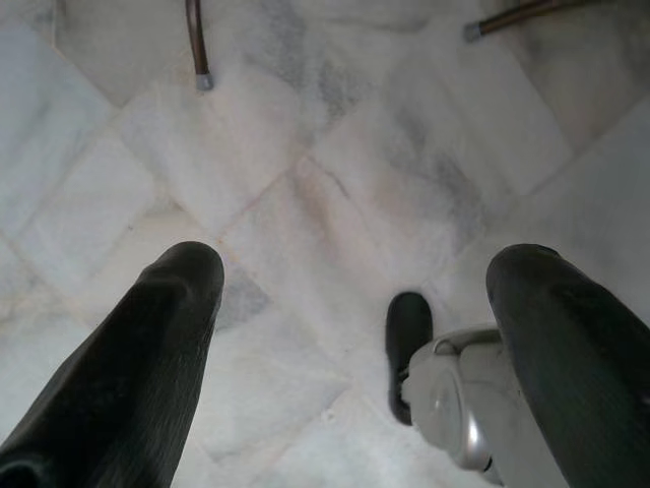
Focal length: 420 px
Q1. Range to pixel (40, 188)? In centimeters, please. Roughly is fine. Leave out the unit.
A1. 67

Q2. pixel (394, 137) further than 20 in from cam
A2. yes

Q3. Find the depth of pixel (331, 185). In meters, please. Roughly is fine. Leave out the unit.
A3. 0.64

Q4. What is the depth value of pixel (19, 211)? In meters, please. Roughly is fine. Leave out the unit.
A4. 0.67

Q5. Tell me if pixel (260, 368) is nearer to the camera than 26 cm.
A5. no

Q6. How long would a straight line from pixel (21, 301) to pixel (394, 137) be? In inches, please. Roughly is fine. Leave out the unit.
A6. 26

